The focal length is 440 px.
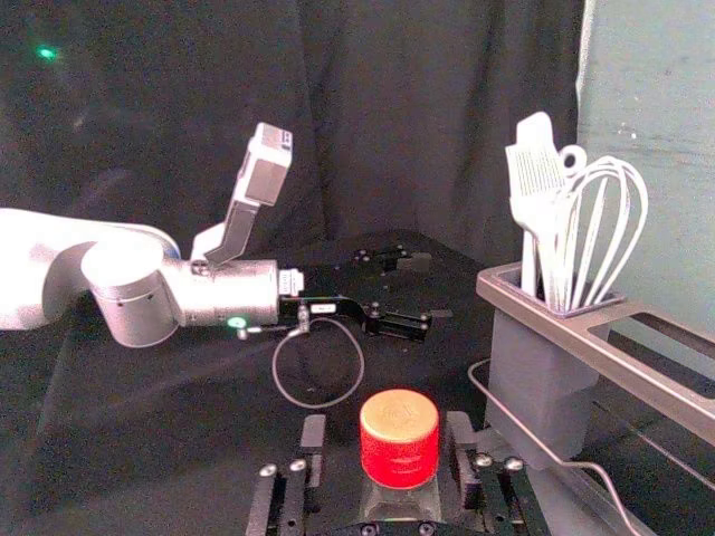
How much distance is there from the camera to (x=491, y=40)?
30.23 inches

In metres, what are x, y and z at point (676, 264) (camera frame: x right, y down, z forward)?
(0.525, -0.009, 0.716)

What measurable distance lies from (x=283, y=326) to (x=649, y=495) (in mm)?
312

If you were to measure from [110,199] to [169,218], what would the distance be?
9.4cm

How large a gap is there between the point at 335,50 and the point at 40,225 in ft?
1.761

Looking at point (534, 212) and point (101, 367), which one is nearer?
point (534, 212)

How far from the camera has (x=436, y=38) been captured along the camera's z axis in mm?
747

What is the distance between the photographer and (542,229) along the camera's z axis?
10.20 inches

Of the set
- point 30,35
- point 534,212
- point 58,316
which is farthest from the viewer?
point 30,35

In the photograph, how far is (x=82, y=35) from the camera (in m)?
0.617

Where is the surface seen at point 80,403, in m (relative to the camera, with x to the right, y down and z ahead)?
(-0.283, 0.138, 0.448)

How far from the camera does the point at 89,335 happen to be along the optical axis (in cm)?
56.3

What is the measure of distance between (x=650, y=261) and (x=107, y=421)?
83.6 centimetres

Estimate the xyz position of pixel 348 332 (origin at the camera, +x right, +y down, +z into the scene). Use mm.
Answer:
(-11, 76, 533)

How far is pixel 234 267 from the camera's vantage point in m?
0.364

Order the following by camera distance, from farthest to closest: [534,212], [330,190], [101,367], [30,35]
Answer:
[330,190]
[30,35]
[101,367]
[534,212]

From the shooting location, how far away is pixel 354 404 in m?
0.422

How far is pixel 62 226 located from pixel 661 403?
0.428m

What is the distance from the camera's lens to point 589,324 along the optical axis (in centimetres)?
23.6

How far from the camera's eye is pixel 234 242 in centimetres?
32.7

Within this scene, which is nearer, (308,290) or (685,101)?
(308,290)

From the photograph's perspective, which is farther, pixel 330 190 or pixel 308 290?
pixel 330 190

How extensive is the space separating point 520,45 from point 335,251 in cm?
48.9
